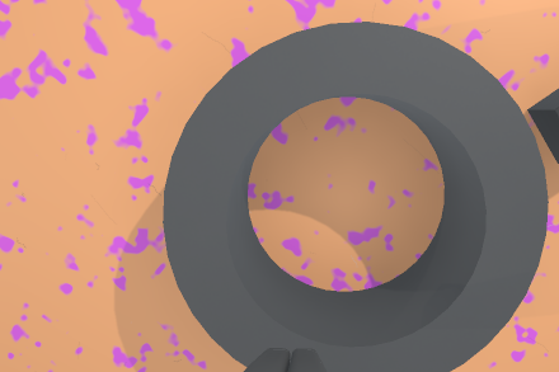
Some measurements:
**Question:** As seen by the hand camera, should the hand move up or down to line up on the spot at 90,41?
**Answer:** up

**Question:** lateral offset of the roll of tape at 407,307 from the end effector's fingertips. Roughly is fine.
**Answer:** right: 37 millimetres

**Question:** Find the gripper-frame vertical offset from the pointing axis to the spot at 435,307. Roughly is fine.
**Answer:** up: 5 millimetres

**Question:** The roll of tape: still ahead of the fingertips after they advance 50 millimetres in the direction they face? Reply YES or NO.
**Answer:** NO

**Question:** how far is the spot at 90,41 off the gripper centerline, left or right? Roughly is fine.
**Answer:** left: 74 millimetres

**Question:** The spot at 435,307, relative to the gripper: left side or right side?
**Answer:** right

